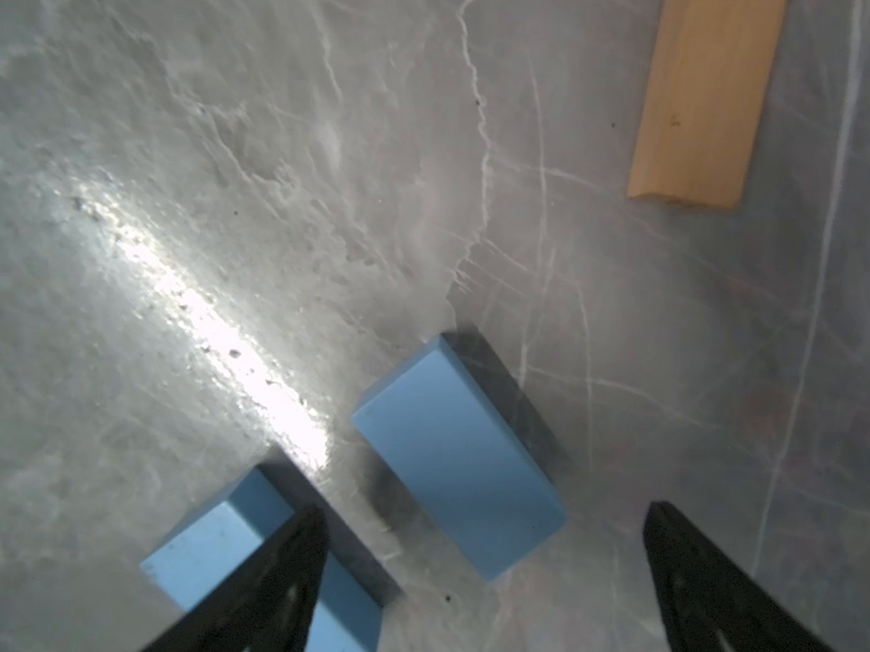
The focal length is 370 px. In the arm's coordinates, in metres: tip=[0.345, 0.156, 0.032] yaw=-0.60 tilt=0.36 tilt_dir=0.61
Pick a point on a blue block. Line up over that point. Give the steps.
Blue block: pixel (461, 454)
Spot straight below the gripper: (482, 517)
Error right in the image ≈ -0.006 m
Error up in the image ≈ 0.018 m
Image right, in the arm's axes = (cos(yaw), sin(yaw)) = (cos(-0.60), sin(-0.60)) = (0.825, -0.565)
Image up, in the arm's axes = (-sin(yaw), cos(yaw)) = (0.565, 0.825)
Move = error right * image right + error up * image up = -0.006 * (0.825, -0.565) + 0.018 * (0.565, 0.825) = (0.005, 0.018) m
Goal = tip + move = (0.345, 0.156) + (0.005, 0.018) = (0.350, 0.174) m
Distance to move = sqrt(0.005^2 + 0.018^2) = 0.019 m
Lined up already (within 0.02 m)? 0.019 < 0.02, so yes
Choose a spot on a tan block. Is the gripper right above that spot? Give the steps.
Tan block: pixel (704, 98)
Spot straight below the gripper: (482, 517)
Error right in the image ≈ 0.054 m
Error up in the image ≈ 0.101 m
Image right, in the arm's axes = (cos(yaw), sin(yaw)) = (cos(-0.60), sin(-0.60)) = (0.825, -0.565)
Image up, in the arm's axes = (-sin(yaw), cos(yaw)) = (0.565, 0.825)
Move = error right * image right + error up * image up = 0.054 * (0.825, -0.565) + 0.101 * (0.565, 0.825) = (0.102, 0.053) m
Goal = tip + move = (0.345, 0.156) + (0.102, 0.053) = (0.447, 0.209) m
Distance to move = sqrt(0.102^2 + 0.053^2) = 0.115 m
Lined up (within 0.02 m)? 0.115 >= 0.02, so no
